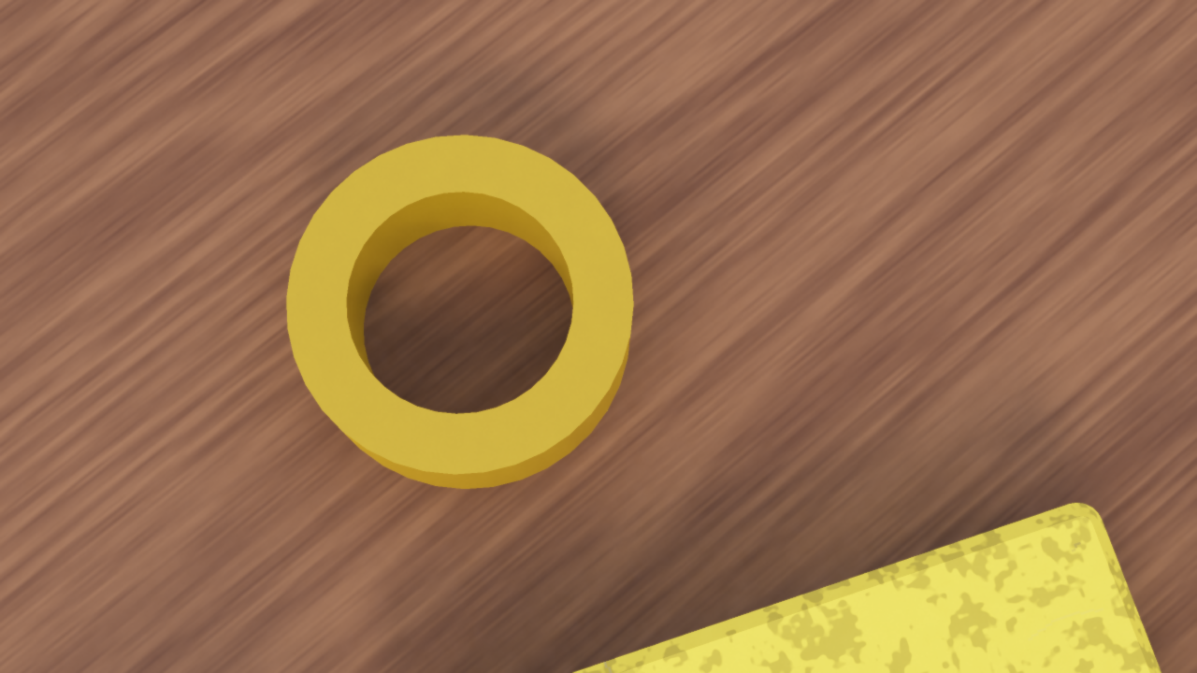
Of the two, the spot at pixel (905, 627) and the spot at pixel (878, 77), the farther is the spot at pixel (878, 77).
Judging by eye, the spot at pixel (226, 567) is ten inches from the camera.
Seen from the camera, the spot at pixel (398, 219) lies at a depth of ten inches.
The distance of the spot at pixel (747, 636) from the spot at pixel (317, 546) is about three inches.
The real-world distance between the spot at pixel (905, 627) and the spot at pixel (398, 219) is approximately four inches.
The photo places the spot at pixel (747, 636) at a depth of nine inches.
